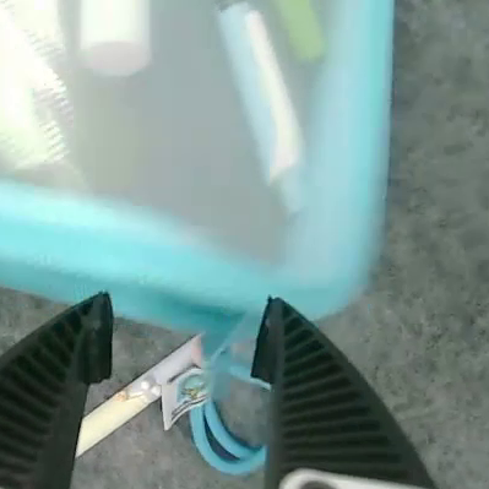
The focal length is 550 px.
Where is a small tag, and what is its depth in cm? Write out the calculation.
Pixel: (185, 391)
Edges: (162, 410), (205, 377)
Size in the image = √((205 - 162)² + (410 - 377)²) = 54 px
Real size ≈ 2.4 cm
Depth = focal length × real size / size in the image = 550 × 2.4 / 54 = 24.4 cm
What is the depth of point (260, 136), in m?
0.22
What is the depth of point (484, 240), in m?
0.25
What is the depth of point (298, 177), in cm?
22.3
